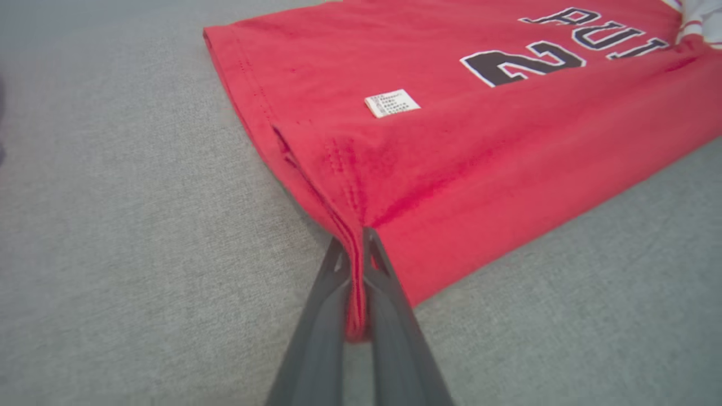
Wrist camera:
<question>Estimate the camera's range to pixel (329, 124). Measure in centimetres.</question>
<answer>Roughly 14.1cm.</answer>
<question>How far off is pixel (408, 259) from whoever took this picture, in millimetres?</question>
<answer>Roughly 112mm.</answer>
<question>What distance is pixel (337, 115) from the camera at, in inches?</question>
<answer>Roughly 5.9in.</answer>
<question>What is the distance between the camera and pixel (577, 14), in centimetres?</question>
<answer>Roughly 21.6cm.</answer>
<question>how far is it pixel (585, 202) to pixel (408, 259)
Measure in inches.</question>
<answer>Roughly 3.9in.</answer>
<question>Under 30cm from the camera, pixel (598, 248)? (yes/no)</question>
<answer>Yes.</answer>
